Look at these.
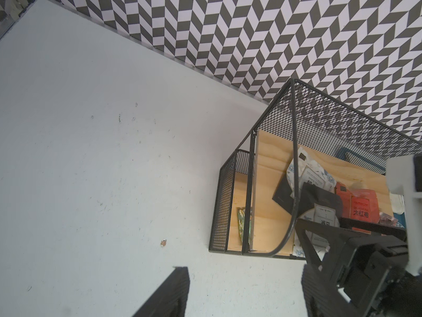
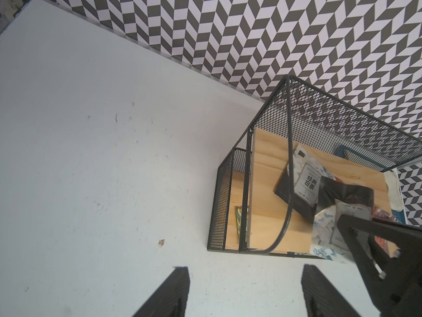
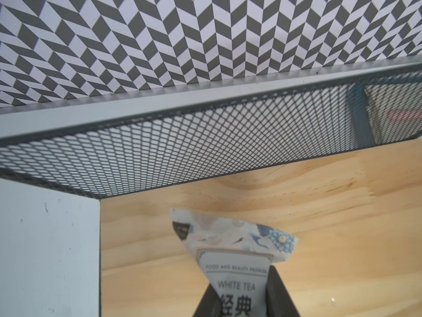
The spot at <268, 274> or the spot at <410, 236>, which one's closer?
the spot at <268, 274>

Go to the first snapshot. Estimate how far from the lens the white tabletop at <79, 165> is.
approx. 32.4 centimeters

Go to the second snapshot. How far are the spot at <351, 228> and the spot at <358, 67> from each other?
approx. 41.0 centimeters

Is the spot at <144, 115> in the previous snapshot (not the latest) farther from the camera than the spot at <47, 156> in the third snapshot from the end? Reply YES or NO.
YES

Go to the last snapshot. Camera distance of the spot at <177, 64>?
approx. 34.2 centimeters

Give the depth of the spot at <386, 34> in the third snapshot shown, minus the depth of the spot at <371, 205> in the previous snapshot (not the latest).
13.6 centimeters

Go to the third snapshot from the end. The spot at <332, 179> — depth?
approx. 25.8 centimeters

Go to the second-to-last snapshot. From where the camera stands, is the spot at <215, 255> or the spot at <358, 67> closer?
the spot at <215, 255>

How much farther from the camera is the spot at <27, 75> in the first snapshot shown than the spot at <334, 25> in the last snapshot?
5.9 centimeters

